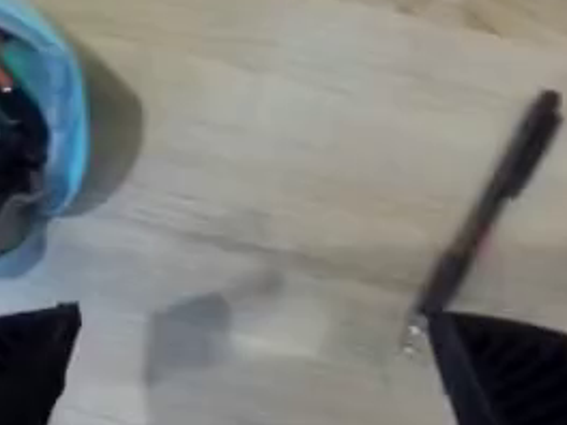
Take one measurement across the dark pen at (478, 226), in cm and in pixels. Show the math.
Actual size ≈ 14.6 cm
Edge pixels: (406, 348), (558, 94)
Size in the image = √((558 − 406)² + (348 − 94)²) = 296 px
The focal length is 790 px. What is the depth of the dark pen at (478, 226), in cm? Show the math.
Distance = focal length × actual size / size in the image = 790 × 14.6 / 296 = 39.0 cm
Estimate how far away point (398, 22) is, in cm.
39.7
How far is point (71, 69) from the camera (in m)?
0.31
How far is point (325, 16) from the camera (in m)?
0.40
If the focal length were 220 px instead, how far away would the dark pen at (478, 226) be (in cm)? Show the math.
Distance = focal length × actual size / size in the image = 220 × 14.6 / 296 = 10.9 cm
